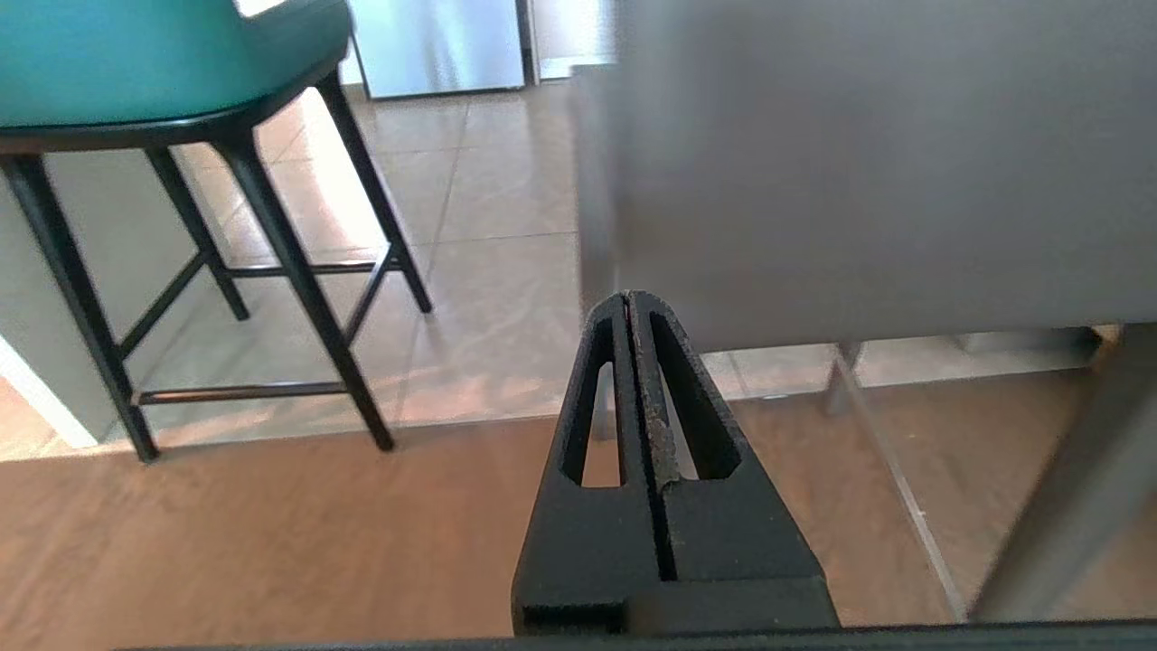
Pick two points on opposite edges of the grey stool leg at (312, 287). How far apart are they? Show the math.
True size ≈ 42.2 cm
Opposite edges: (231, 137), (372, 398)
Size in the image = √((372 − 231)² + (398 − 137)²) = 297 px
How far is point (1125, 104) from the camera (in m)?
0.251
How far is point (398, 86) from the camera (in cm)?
233.5
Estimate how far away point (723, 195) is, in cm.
27.0
